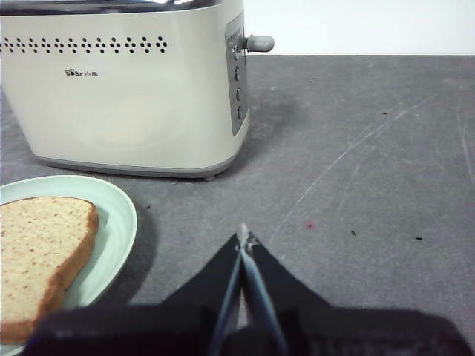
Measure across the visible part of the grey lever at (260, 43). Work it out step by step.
True size ≈ 2.9 cm
Edges: (246, 43), (274, 43)
Size in the image = 274 − 246 = 28 px
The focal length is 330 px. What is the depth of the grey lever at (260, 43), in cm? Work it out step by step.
Distance = focal length × true size ÷ size in the image = 330 × 2.9 ÷ 28 = 34.2 cm
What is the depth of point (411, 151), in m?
0.392
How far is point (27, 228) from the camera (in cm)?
28.3
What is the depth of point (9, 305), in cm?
21.7
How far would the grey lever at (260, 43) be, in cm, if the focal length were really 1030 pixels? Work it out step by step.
Distance = focal length × true size ÷ size in the image = 1030 × 2.9 ÷ 28 = 106.7 cm
